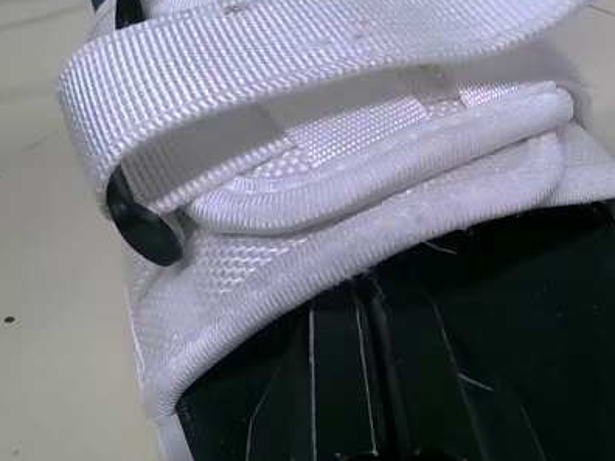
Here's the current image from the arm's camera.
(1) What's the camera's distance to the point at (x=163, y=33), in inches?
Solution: 3.6 inches
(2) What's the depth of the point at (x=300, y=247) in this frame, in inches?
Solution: 3.4 inches
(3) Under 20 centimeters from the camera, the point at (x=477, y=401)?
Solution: yes
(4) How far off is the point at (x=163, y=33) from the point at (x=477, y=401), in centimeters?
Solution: 6.7 centimeters
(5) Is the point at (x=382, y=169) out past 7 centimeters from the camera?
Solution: yes
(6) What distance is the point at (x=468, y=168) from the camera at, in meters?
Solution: 0.094 meters
